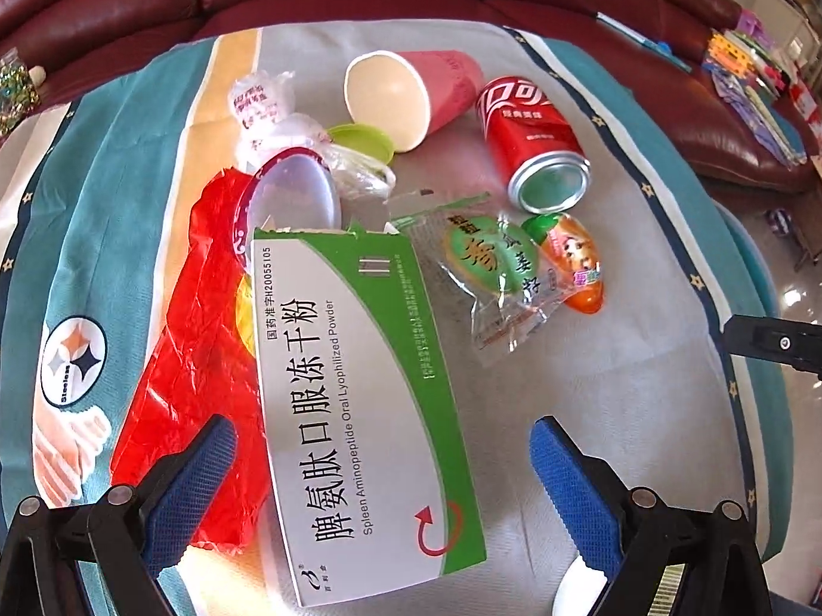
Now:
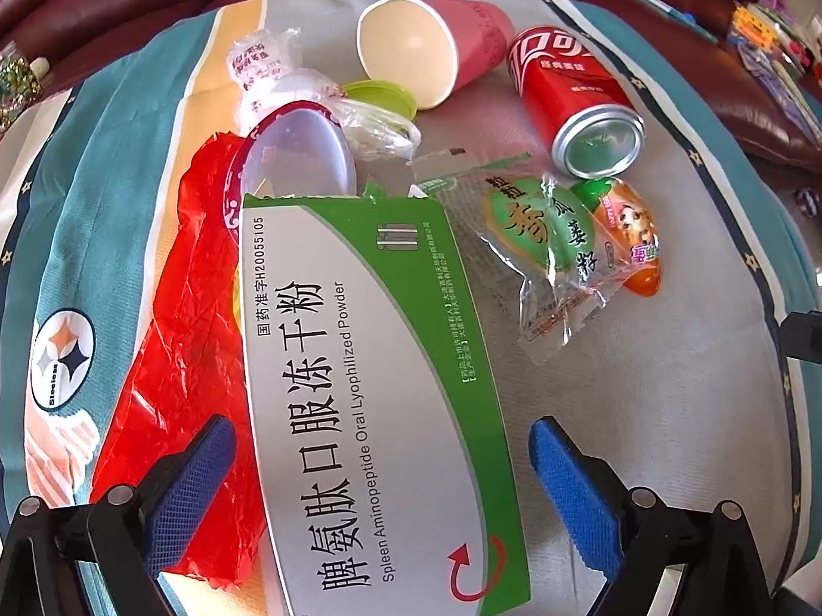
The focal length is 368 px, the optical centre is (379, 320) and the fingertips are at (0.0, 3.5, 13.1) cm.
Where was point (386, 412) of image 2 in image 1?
[365, 399]
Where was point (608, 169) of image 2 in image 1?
[557, 205]
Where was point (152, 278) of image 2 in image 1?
[161, 292]
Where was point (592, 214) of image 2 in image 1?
[538, 246]
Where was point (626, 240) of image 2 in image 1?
[568, 267]
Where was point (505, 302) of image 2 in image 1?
[462, 318]
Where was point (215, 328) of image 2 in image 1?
[220, 336]
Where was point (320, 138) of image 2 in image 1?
[312, 180]
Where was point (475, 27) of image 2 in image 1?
[447, 79]
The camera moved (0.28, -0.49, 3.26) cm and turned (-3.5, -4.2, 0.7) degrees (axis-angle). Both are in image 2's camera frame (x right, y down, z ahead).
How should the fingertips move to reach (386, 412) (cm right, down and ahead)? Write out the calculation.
Match in image 1: (365, 399)
Lens distortion: small
With the camera's turn undone = (365, 399) rotated by (3.5, 4.2, -0.7) degrees = (393, 376)
Parallax in y = 376 - 412 = -36 px
Pixels from centre = 376 - 320 = 56 px
Depth = (focal length * move down - pixels from centre * move ahead) / parallax = (368 * (-0.49) - 56 * 3.26) / (-36) = (-180.32 - 182.56) / (-36) = -362.88 / (-36) = 10.1 cm
Right of the camera = (x - centre x) * depth / focal length = (386 - 379) * 10.1 / 368 = 0.2 cm
Down from the camera = (y - centre y) * depth / focal length = (412 - 320) * 10.1 / 368 = 2.5 cm
Offset = (right, down, depth) - fingertips = (0.2, 2.5, 10.1) - (0.0, 3.5, 13.1) = (0.2, -1.0, -3.0) cm
Between the fingers? maybe
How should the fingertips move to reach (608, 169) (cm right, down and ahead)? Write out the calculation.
Match in image 1: (557, 205)
Lens distortion: too large to triangulate
Estimated depth ≈ 15.8 cm
Right of the camera ≈ 12.4 cm
Down from the camera ≈ -8.2 cm
Offset = (right, down, depth) - fingertips = (12.4, -8.2, 15.8) - (0.0, 3.5, 13.1) = (12.4, -11.7, 2.7) cm
Between the fingers? no
